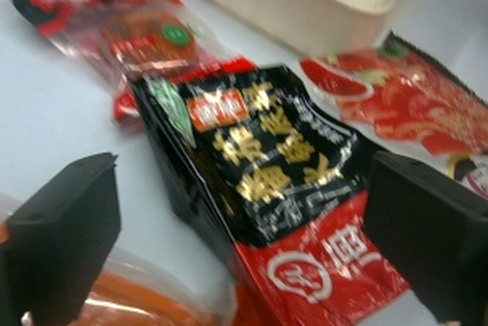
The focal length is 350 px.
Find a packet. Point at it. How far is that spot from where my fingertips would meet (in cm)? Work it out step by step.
Where the fingertips would meet: at (236, 177), depth ≈ 10.8 cm
Packet: at (265, 164), depth ≈ 17.2 cm
Forward = object depth - fingertip depth = 17.2 - 10.8 = 6.4 cm
Right of the fingertips ≈ 1.7 cm
Down from the fingertips ≈ -0.9 cm
Straight-line distance = sqrt(forward^2 + right^2 + down^2) = sqrt(6.4^2 + 1.7^2 + (-0.9)^2) = 6.7 cm
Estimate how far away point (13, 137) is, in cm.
18.4
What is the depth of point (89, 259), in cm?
8.6
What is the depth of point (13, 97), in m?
0.199
